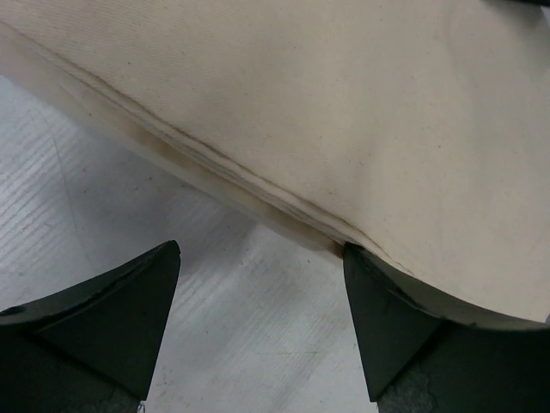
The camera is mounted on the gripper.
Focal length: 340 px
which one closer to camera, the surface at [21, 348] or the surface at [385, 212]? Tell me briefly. It looks like the surface at [21, 348] is nearer.
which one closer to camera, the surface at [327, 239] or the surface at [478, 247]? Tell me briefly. It looks like the surface at [327, 239] is nearer.
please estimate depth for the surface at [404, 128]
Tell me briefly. 8.5 inches.
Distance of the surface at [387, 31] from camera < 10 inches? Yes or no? yes
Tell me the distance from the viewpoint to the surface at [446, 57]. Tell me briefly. 8.9 inches from the camera.
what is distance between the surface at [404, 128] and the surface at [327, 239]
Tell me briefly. 3.5 inches
